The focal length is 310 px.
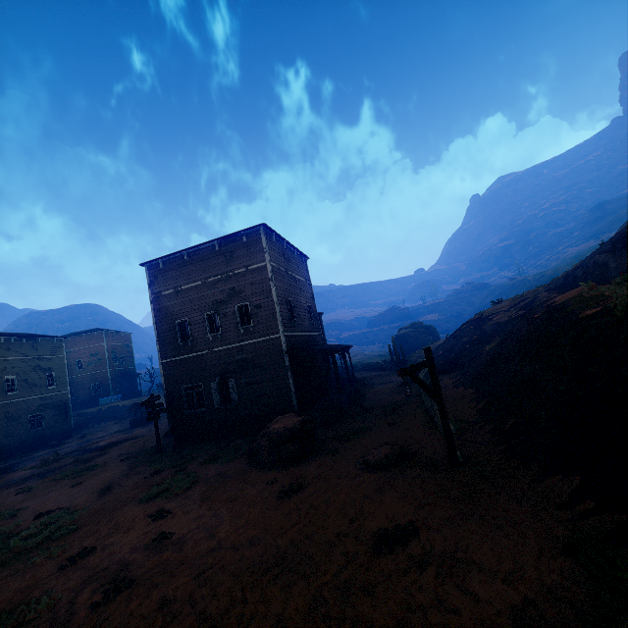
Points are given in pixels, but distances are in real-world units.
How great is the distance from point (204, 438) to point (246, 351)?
5.22m

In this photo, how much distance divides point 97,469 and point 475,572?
19229 millimetres

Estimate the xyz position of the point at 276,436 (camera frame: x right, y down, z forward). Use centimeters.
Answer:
(-140, 453, 1163)

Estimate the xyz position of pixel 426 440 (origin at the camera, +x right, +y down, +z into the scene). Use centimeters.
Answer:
(368, 413, 1027)

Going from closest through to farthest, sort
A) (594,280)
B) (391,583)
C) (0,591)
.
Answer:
(391,583) → (0,591) → (594,280)

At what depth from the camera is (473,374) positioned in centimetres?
1561

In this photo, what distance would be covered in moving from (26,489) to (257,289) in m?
15.3

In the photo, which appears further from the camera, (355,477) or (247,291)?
(247,291)

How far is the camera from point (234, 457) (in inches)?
527

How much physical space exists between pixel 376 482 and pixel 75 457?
23195 millimetres

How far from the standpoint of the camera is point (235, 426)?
17250 millimetres

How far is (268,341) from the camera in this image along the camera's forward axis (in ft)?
55.3

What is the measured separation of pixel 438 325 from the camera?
3049 inches

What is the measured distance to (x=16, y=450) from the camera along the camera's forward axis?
28.8 m

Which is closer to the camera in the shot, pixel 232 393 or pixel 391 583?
pixel 391 583

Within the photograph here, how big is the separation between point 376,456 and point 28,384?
37.1 metres

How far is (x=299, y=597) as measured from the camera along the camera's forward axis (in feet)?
16.5

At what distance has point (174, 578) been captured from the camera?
20.2 feet

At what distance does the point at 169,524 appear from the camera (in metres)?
8.50

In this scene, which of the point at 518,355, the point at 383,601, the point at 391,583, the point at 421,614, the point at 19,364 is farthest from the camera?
the point at 19,364

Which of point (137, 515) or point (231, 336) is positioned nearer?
point (137, 515)

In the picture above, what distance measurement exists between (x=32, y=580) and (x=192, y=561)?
161 inches

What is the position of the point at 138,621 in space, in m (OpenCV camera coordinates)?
(-2.90, 5.10, 5.21)
